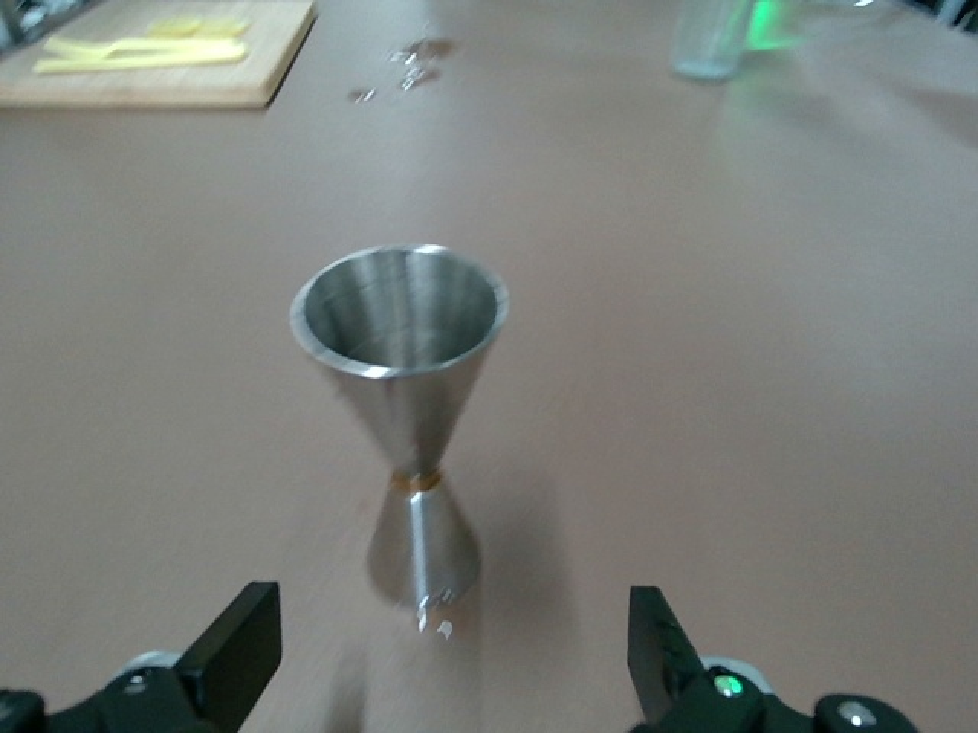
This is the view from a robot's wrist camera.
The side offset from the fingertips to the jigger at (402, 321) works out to 1.4cm to the left.
